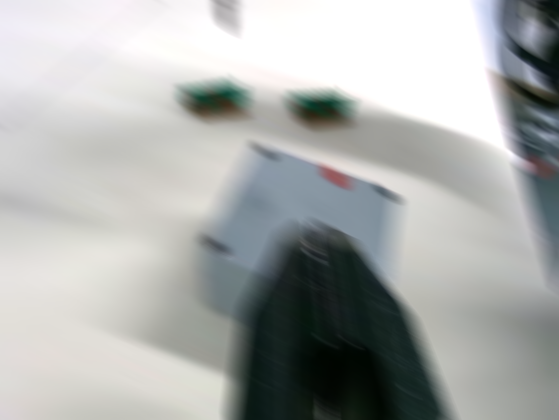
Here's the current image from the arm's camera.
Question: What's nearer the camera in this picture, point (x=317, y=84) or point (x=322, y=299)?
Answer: point (x=322, y=299)

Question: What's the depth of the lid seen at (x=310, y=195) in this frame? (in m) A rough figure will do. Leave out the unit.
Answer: 0.15

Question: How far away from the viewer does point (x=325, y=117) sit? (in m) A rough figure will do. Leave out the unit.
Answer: 0.27

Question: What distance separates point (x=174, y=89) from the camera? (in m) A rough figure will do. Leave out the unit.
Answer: 0.26

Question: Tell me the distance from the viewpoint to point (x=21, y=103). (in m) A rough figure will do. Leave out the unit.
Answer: 0.23

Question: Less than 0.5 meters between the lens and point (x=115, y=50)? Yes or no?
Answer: yes

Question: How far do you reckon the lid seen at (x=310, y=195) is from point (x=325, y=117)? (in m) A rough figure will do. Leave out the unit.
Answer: 0.14

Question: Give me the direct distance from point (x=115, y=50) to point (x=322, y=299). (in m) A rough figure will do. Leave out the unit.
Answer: 0.30

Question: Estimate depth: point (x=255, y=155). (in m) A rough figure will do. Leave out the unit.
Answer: 0.16

